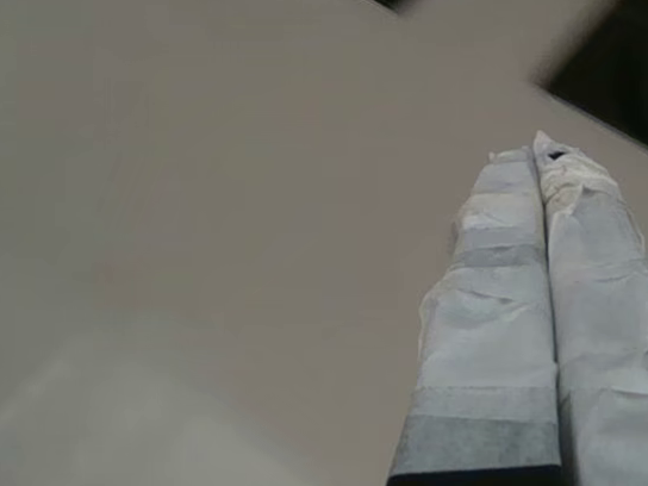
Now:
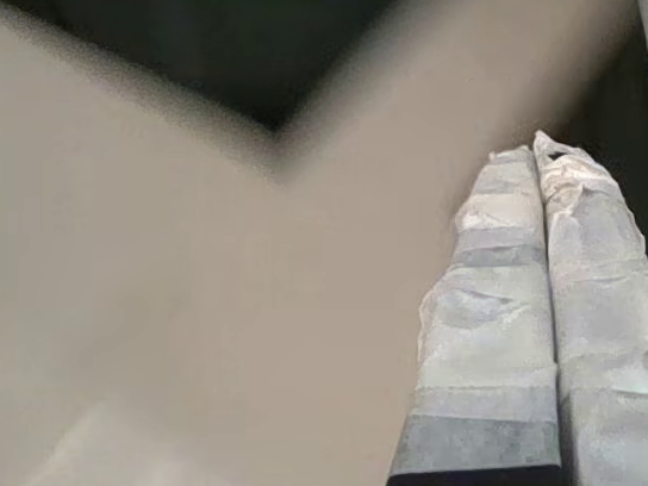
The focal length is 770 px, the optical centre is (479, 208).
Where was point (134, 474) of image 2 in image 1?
[284, 245]
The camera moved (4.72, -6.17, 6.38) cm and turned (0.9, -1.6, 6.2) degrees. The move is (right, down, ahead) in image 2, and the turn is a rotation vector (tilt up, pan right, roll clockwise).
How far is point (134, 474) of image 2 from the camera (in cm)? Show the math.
Match in image 1: (284, 245)
Lens distortion: small
Corrected for the turn = (284, 245) rotated by (-0.9, 1.6, -6.2) degrees = (312, 276)
Shift in y = 276 - 474 = -198 px
Pixels from centre = 276 - 208 = 68 px
Depth = (focal length * move down - pixels from centre * move ahead) / shift = (770 * (-6.17) - 68 * 6.38) / (-198) = (-4750.9 - 433.84) / (-198) = -5184.74 / (-198) = 26.2 cm
